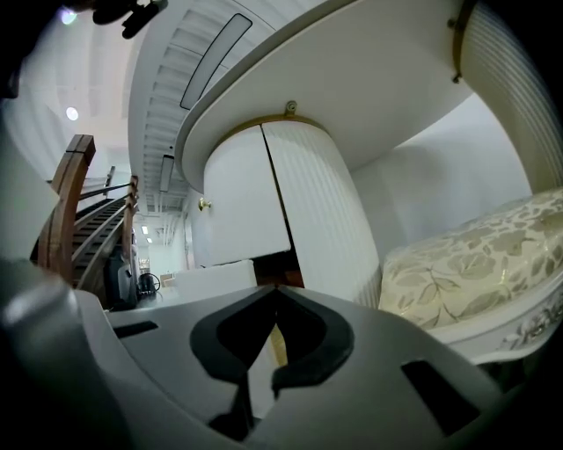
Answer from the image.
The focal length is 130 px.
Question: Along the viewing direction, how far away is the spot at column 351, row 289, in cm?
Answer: 15.9

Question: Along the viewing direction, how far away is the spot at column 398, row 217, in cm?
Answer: 40.9

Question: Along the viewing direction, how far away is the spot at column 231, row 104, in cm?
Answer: 17.9

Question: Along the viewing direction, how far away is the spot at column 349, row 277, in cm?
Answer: 16.4

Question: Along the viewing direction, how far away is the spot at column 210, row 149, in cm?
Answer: 26.6

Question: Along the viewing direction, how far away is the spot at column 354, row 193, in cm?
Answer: 22.7

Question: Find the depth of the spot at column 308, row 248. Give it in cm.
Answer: 16.5

